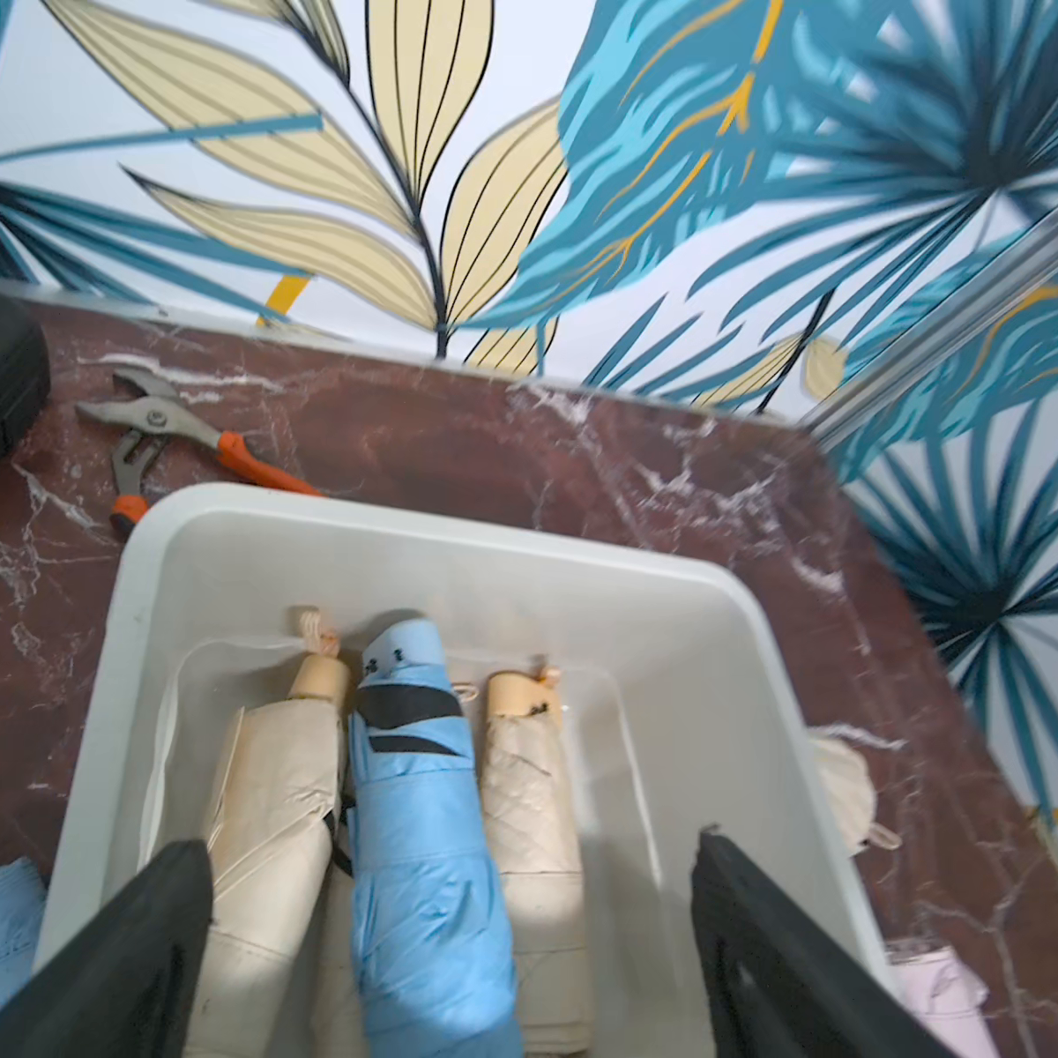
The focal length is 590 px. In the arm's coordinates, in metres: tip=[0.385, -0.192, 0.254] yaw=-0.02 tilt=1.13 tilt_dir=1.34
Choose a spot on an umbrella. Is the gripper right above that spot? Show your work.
Umbrella: at (424, 825)
Going straight down, the gripper lands at: (252, 926)
Error right in the picture ≈ 0.056 m
Error up in the picture ≈ 0.032 m
Picture right, in the arm's axes = (cos(yaw), sin(yaw)) = (cos(-0.02), sin(-0.02)) = (1.000, -0.020)
Picture up, in the arm's axes = (-sin(yaw), cos(yaw)) = (0.020, 1.000)
Move = error right × picture right + error up × picture up = 0.056 × (1.000, -0.020) + 0.032 × (0.020, 1.000) = (0.057, 0.031) m
Target = tip + move = (0.385, -0.192) + (0.057, 0.031) = (0.442, -0.161) m
Distance to move = √(0.057² + 0.031²) = 0.065 m
Lined up (within 0.02 m)? 0.065 ≥ 0.02, so no
